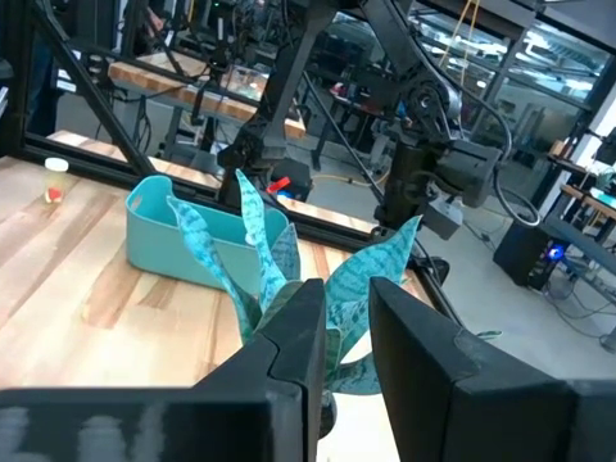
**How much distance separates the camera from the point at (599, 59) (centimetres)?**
490.1 cm.

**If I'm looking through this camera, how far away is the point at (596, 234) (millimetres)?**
I'd say 3493 mm.

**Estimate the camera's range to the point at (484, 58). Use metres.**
The camera is 4.871 m from the point at (484, 58).

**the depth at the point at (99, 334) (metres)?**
Roughly 0.408 m from the viewpoint.

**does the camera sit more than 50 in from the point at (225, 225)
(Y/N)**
N

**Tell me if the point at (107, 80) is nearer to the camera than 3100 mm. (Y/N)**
Y

